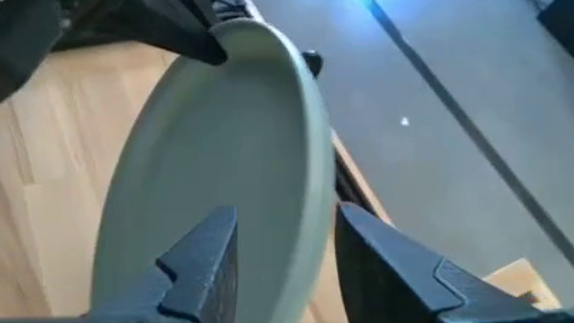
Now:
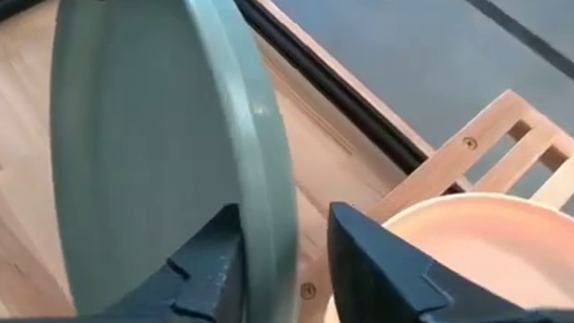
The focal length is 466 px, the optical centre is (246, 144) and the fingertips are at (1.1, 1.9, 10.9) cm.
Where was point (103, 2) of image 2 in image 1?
[212, 70]
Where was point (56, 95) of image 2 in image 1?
[137, 129]
